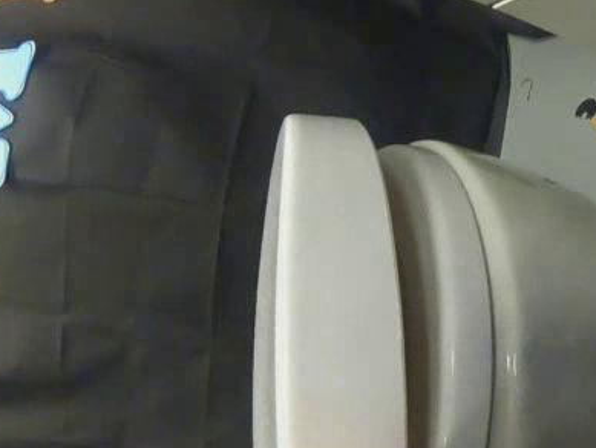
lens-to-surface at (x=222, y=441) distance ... 102 centimetres
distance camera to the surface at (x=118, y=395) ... 101 centimetres
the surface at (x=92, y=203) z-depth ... 97 centimetres
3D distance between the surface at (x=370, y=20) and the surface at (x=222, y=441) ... 106 centimetres
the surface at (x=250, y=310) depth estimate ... 100 centimetres
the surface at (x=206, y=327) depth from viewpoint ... 100 centimetres
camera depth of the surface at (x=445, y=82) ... 96 centimetres
